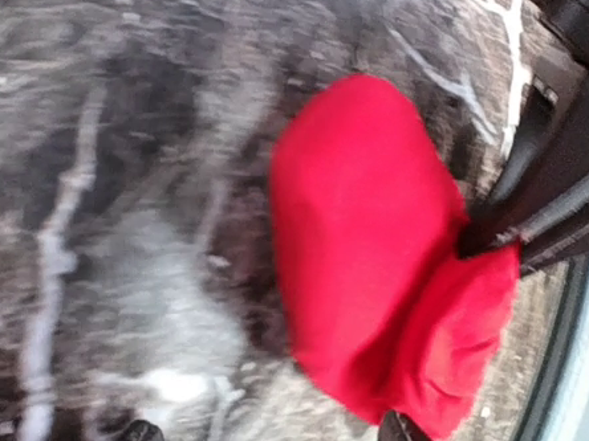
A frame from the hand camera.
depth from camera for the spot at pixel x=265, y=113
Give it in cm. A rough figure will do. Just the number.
11
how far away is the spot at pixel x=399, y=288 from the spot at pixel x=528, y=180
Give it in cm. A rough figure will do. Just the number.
5
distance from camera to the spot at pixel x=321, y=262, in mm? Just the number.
113
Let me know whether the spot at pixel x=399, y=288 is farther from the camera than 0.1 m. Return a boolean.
True
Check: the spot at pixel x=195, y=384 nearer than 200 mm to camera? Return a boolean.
True
